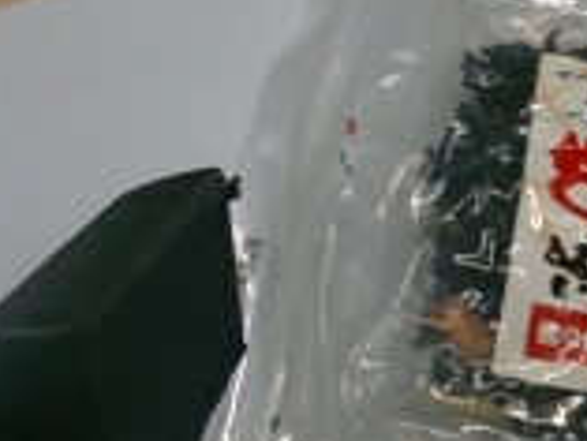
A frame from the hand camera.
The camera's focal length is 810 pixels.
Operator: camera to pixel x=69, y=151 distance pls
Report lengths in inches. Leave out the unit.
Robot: 9.3
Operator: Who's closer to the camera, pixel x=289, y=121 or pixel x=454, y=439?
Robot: pixel x=454, y=439
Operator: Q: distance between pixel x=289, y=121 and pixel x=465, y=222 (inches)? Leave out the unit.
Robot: 2.3
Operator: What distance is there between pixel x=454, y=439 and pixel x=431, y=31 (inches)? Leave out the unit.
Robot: 4.8
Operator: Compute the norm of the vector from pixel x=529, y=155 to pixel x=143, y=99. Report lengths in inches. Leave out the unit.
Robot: 4.3
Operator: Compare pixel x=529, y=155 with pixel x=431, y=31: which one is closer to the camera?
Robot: pixel x=529, y=155
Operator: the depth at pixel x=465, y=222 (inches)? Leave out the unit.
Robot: 7.8
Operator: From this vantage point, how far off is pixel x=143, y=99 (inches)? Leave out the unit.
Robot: 9.6
